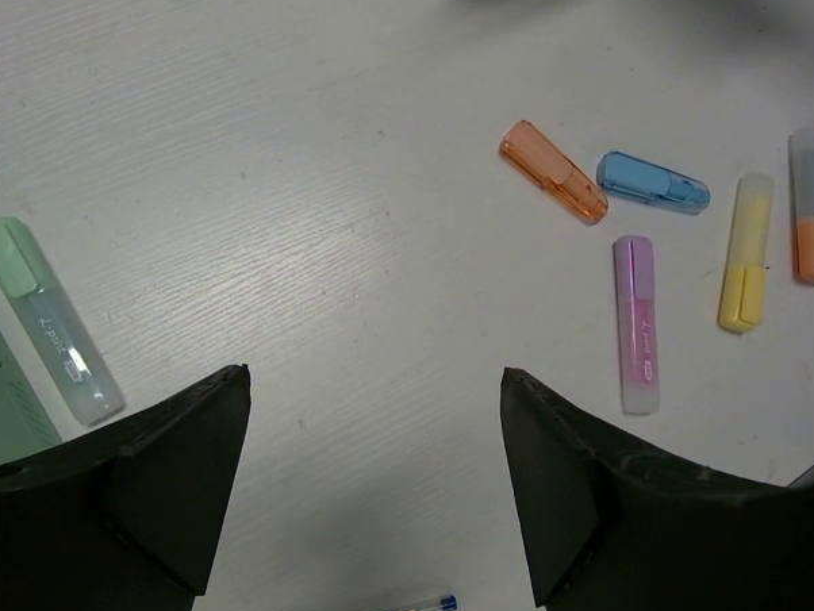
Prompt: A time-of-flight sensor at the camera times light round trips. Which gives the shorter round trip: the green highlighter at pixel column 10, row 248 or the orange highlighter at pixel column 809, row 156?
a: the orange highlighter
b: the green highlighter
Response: b: the green highlighter

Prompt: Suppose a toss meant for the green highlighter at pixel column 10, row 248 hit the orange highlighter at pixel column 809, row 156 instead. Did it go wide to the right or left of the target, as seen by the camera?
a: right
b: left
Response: a: right

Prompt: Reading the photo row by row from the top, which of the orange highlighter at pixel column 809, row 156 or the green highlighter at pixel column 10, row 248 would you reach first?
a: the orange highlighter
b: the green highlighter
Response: a: the orange highlighter

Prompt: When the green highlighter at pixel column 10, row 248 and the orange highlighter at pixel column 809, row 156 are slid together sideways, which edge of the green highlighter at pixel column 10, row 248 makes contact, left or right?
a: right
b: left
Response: a: right

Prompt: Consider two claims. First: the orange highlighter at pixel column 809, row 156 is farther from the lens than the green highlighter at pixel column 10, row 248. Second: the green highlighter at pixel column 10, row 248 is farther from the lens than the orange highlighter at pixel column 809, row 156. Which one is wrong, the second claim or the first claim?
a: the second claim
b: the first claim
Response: a: the second claim

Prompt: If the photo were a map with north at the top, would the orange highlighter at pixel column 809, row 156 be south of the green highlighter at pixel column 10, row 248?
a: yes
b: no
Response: b: no

